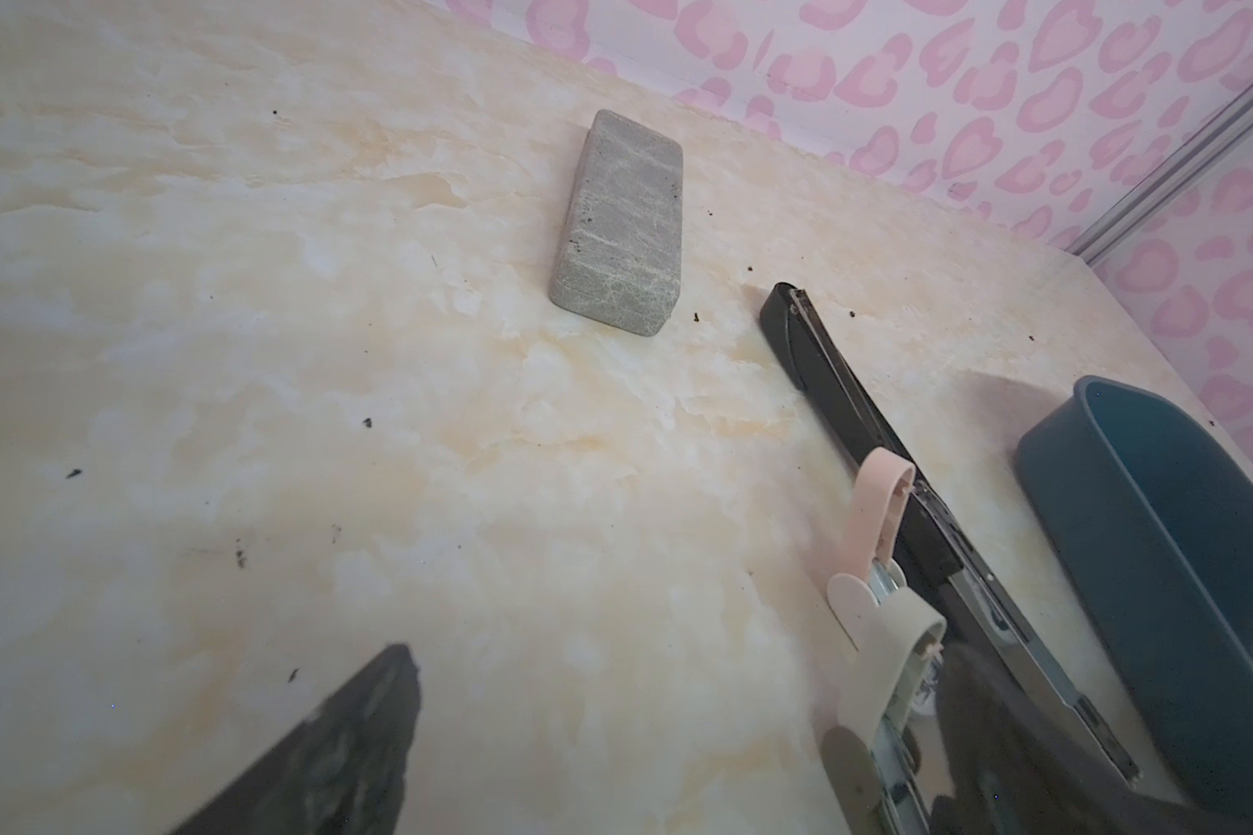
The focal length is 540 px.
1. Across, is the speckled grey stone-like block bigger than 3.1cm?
Yep
